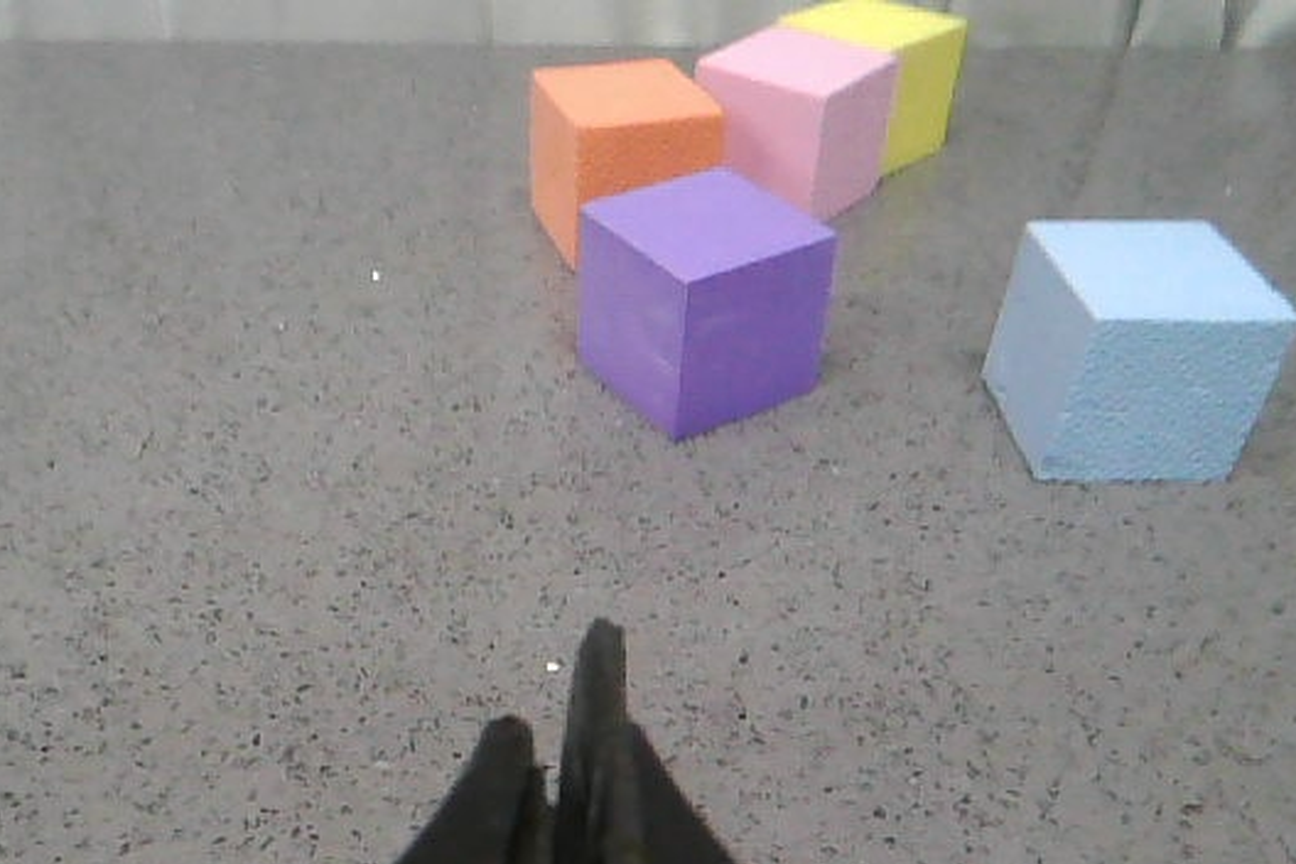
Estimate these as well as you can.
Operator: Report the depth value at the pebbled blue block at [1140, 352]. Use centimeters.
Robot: 34.4 cm
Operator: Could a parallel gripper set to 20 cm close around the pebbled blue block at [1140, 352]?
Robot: yep
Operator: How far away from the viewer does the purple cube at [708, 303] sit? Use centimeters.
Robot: 36.0 cm
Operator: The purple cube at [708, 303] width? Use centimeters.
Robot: 8.1 cm
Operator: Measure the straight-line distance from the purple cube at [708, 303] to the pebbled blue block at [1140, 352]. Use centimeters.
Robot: 12.3 cm
